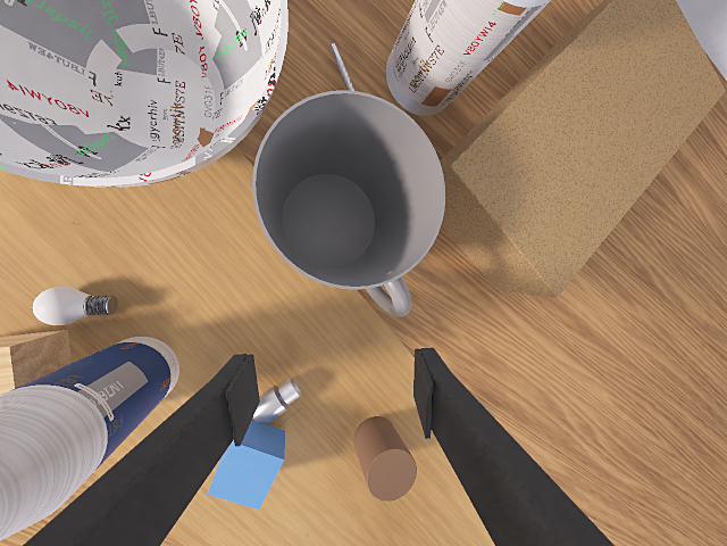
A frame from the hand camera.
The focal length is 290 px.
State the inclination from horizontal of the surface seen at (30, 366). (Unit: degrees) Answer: 90
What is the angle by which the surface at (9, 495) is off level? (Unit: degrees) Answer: 69
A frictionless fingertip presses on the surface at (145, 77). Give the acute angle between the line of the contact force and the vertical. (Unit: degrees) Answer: 0
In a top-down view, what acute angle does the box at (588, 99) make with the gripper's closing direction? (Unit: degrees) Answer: 43
